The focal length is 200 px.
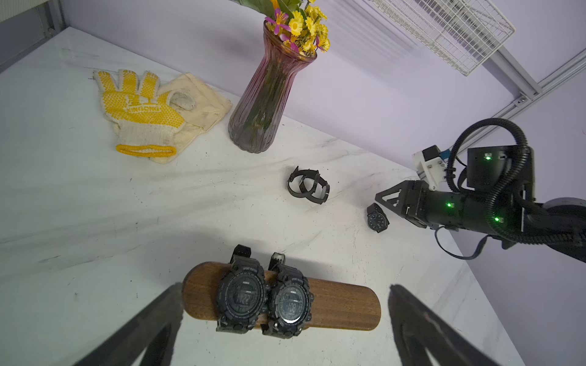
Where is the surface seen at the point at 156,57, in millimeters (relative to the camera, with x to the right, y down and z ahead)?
(-311, -271, 485)

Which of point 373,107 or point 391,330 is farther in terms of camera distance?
point 373,107

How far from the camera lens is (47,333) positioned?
193 millimetres

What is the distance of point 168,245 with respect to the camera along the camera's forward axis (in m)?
0.281

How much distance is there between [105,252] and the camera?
9.66 inches

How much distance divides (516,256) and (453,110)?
444 mm

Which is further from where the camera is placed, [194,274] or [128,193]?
[128,193]

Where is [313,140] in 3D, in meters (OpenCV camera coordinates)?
(0.073, -0.110, 0.606)

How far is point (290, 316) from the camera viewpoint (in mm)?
213

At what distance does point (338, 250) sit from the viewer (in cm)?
42.0

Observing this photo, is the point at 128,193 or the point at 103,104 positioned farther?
the point at 103,104

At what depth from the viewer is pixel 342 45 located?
510mm

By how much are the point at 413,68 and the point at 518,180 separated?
40.9 centimetres

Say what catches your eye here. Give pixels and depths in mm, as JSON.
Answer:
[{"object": "stand", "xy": [346, 303], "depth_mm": 264}, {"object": "loose watch", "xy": [378, 219], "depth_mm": 495}]

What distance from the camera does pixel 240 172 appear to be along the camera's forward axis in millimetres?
411

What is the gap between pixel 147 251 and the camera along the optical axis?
0.266 meters

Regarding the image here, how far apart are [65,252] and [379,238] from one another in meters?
0.548

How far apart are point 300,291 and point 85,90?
45.7 centimetres
